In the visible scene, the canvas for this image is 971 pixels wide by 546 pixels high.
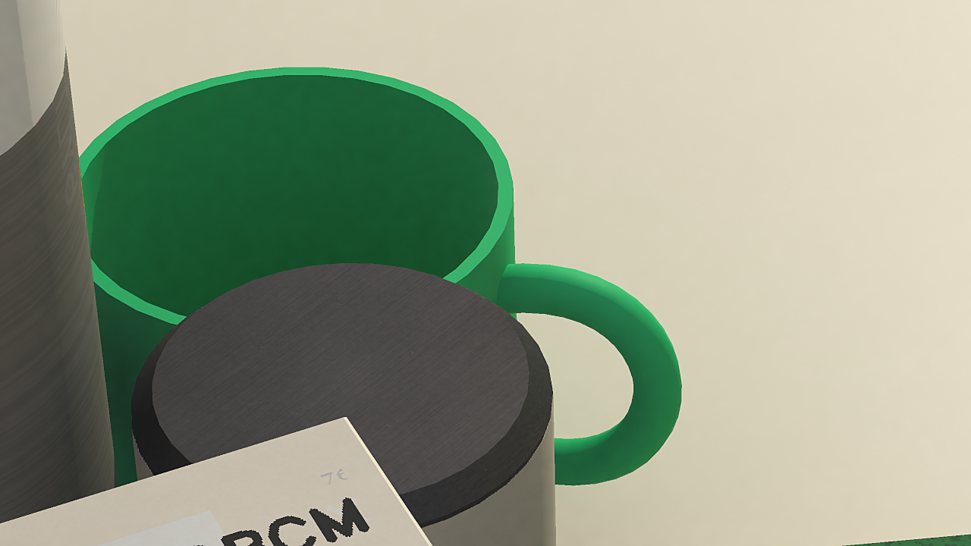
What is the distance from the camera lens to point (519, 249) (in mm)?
828

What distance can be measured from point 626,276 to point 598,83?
78 millimetres

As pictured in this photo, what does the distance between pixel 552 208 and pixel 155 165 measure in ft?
0.409

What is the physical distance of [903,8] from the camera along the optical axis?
35.58 inches

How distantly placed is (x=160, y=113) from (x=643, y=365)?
118 millimetres

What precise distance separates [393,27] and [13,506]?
29.2 centimetres

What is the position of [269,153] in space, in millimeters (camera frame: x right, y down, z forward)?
(-46, -26, 763)

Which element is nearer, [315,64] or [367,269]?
[367,269]

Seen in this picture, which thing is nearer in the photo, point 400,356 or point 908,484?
point 400,356

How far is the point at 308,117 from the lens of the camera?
0.757 m

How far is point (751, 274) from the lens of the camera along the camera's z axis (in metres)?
0.818

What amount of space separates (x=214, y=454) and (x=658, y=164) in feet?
0.889

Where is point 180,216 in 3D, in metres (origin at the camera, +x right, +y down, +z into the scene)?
(-0.066, -0.012, 0.762)

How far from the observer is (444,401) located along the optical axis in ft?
2.010

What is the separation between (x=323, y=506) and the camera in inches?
20.63

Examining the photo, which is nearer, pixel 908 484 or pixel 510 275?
pixel 510 275

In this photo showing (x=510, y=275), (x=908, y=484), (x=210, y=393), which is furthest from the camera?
(x=908, y=484)

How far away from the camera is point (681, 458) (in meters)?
0.767

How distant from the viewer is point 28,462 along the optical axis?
635mm

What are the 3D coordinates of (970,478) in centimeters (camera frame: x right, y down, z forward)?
(10.4, 4.4, 76.0)

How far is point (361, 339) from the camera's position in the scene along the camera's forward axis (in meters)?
0.627

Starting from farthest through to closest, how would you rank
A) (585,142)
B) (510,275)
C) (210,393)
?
(585,142) → (510,275) → (210,393)
